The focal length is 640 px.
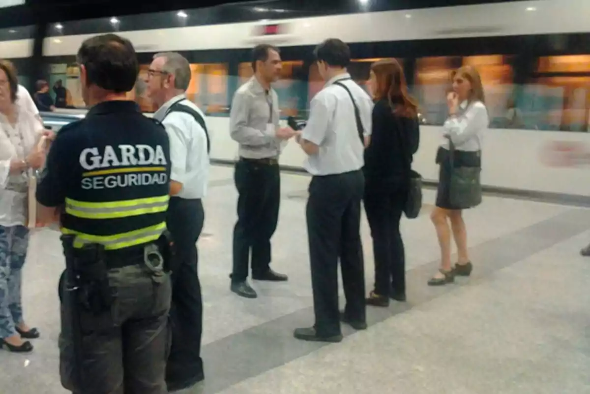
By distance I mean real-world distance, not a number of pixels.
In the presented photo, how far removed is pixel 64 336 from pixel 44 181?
0.49m

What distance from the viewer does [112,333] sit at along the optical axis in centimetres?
197

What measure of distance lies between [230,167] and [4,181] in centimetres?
821

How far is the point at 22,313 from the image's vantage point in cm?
364

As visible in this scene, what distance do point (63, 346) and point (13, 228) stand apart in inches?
53.1

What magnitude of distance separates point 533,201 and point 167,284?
6952 millimetres

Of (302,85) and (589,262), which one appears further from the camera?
(302,85)

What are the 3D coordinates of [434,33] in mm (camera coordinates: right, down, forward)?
(1740, -2035, 8008)

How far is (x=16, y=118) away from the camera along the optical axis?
3.15 meters

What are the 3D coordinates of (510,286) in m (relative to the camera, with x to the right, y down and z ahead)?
(1.53, 0.64, 4.55)

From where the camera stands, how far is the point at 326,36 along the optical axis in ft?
27.6

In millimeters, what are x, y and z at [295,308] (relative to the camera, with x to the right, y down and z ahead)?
(2, 703, 4066)

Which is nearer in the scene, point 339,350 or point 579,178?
point 339,350

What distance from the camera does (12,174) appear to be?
3.02 meters

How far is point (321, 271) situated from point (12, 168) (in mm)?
1612

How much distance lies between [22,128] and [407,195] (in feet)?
7.42

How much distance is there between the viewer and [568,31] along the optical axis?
7.39 m

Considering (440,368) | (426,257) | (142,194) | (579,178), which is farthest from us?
(579,178)

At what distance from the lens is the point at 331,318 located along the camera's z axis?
136 inches

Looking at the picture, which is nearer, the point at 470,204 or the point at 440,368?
the point at 440,368

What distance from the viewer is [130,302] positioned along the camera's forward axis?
194 centimetres

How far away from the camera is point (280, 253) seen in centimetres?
548

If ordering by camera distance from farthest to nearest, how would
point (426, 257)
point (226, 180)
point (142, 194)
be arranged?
point (226, 180) → point (426, 257) → point (142, 194)
